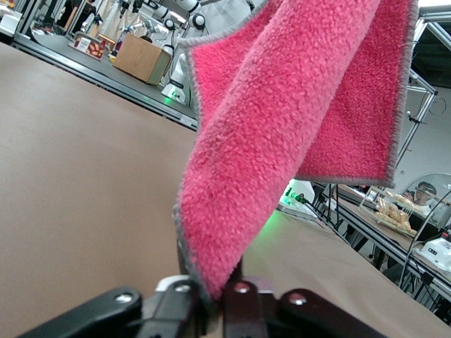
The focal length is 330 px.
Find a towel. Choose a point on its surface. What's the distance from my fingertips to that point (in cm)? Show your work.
Where the fingertips would meet: at (221, 261), depth ~ 16.4 cm
Towel: at (301, 89), depth ~ 12.5 cm
Ahead = object depth - fingertip depth = 12.5 - 16.4 = -3.9 cm
Right of the fingertips ~ 3.3 cm
Down from the fingertips ~ -8.0 cm
Straight-line distance = sqrt(ahead**2 + right**2 + down**2) = sqrt((-3.9)**2 + 3.3**2 + (-8.0)**2) = 9.5 cm
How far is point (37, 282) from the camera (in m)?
0.263
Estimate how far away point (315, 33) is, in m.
0.126
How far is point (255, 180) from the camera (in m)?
0.123
